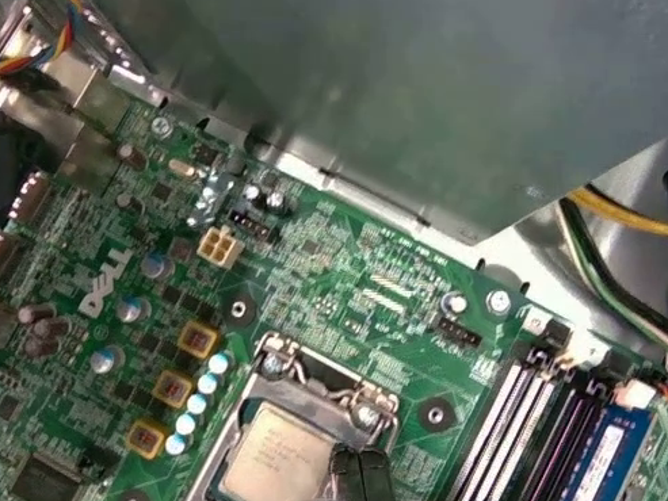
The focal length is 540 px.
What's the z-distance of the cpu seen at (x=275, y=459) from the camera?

Approx. 17.2 centimetres

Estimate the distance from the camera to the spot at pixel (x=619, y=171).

Approx. 19.9 centimetres

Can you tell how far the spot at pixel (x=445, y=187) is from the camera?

Approx. 15.0 centimetres

